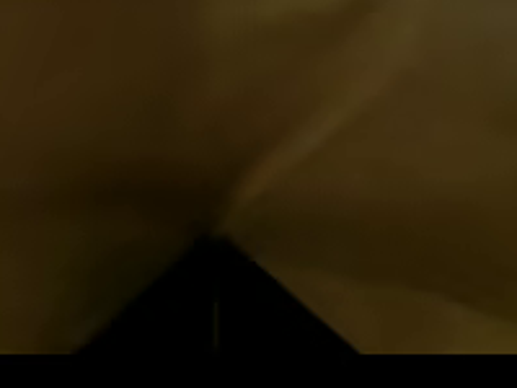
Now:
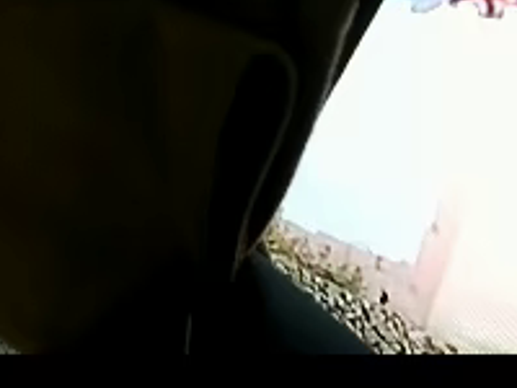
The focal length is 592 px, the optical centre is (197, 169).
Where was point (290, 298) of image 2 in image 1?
on the gripper
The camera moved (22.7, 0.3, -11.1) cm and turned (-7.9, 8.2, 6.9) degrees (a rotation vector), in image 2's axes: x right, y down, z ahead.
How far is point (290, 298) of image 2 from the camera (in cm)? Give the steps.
Match in image 1: it moves with the camera, so can't triangulate
Estimated depth ≈ 12.7 cm
